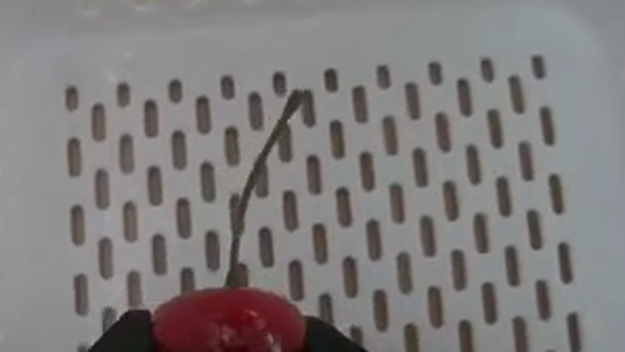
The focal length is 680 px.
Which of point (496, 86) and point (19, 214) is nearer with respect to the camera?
point (19, 214)

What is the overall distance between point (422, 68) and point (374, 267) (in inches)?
1.71

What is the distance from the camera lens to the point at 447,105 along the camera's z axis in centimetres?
15.2

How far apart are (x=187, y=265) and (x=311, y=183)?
31 mm

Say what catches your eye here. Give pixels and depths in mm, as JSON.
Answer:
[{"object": "small red cherry-like berry", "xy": [229, 350], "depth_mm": 87}, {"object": "thin stem", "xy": [252, 179], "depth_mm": 142}]

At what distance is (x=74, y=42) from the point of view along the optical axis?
0.458ft

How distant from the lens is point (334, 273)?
0.466 feet

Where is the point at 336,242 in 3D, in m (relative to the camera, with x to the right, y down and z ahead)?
(0.004, 0.014, 0.143)

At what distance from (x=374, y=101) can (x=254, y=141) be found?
0.027 m

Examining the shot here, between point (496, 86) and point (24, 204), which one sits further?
point (496, 86)

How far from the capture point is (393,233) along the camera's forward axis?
146 mm

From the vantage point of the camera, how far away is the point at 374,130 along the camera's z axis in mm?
149

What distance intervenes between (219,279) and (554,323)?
0.225 ft

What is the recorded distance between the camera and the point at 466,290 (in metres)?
0.146

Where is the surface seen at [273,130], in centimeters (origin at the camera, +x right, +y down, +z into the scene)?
(-0.9, -0.9, 14.4)

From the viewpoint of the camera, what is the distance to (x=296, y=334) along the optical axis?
3.67 inches

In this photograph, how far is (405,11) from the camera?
6.03 inches
